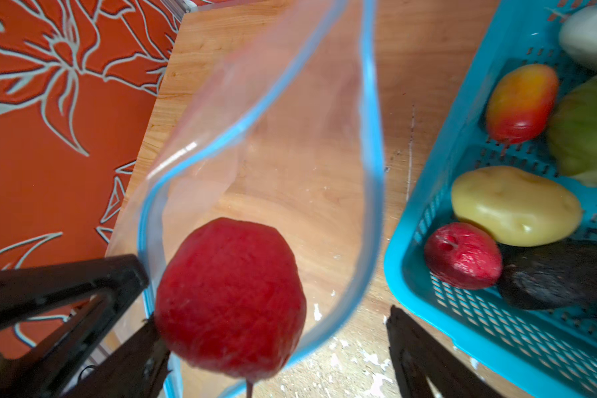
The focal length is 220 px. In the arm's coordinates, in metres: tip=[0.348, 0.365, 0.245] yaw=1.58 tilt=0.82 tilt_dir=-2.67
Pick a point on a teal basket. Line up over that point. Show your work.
Teal basket: pixel (487, 328)
Where the gripper would land: (278, 320)
Error right in the picture ≈ 0.107 m
Error up in the picture ≈ -0.027 m
Picture right, in the arm's axes = (cos(yaw), sin(yaw)) = (cos(1.58), sin(1.58)) = (-0.009, 1.000)
Picture up, in the arm's axes = (-sin(yaw), cos(yaw)) = (-1.000, -0.009)
Move = error right × picture right + error up × picture up = 0.107 × (-0.009, 1.000) + (-0.027) × (-1.000, -0.009) = (0.026, 0.107) m
New position = tip + move = (0.348, 0.365) + (0.026, 0.107) = (0.374, 0.472) m
Distance to move = √(0.026² + 0.107²) = 0.110 m
Lined up before the move (within 0.02 m)? 0.110 ≥ 0.02, so no
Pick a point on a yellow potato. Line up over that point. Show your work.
Yellow potato: pixel (514, 207)
Where the gripper would land: (278, 320)
Error right in the picture ≈ 0.153 m
Error up in the picture ≈ 0.062 m
Picture right, in the arm's axes = (cos(yaw), sin(yaw)) = (cos(1.58), sin(1.58)) = (-0.009, 1.000)
Picture up, in the arm's axes = (-sin(yaw), cos(yaw)) = (-1.000, -0.009)
Move = error right × picture right + error up × picture up = 0.153 × (-0.009, 1.000) + 0.062 × (-1.000, -0.009) = (-0.063, 0.152) m
New position = tip + move = (0.348, 0.365) + (-0.063, 0.152) = (0.285, 0.517) m
Distance to move = √((-0.063)² + 0.152²) = 0.165 m
Lined up before the move (within 0.02 m)? 0.165 ≥ 0.02, so no
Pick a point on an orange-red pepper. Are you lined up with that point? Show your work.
Orange-red pepper: pixel (522, 103)
Where the gripper would land: (278, 320)
Error right in the picture ≈ 0.178 m
Error up in the picture ≈ 0.156 m
Picture right, in the arm's axes = (cos(yaw), sin(yaw)) = (cos(1.58), sin(1.58)) = (-0.009, 1.000)
Picture up, in the arm's axes = (-sin(yaw), cos(yaw)) = (-1.000, -0.009)
Move = error right × picture right + error up × picture up = 0.178 × (-0.009, 1.000) + 0.156 × (-1.000, -0.009) = (-0.158, 0.177) m
New position = tip + move = (0.348, 0.365) + (-0.158, 0.177) = (0.190, 0.542) m
Distance to move = √((-0.158)² + 0.177²) = 0.237 m
Lined up (within 0.02 m)? 0.237 ≥ 0.02, so no
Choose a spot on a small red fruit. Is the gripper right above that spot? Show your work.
Small red fruit: pixel (463, 255)
Where the gripper would land: (278, 320)
Error right in the picture ≈ 0.107 m
Error up in the picture ≈ 0.023 m
Picture right, in the arm's axes = (cos(yaw), sin(yaw)) = (cos(1.58), sin(1.58)) = (-0.009, 1.000)
Picture up, in the arm's axes = (-sin(yaw), cos(yaw)) = (-1.000, -0.009)
Move = error right × picture right + error up × picture up = 0.107 × (-0.009, 1.000) + 0.023 × (-1.000, -0.009) = (-0.024, 0.107) m
New position = tip + move = (0.348, 0.365) + (-0.024, 0.107) = (0.324, 0.472) m
Distance to move = √((-0.024)² + 0.107²) = 0.110 m
Lined up (within 0.02 m)? 0.110 ≥ 0.02, so no
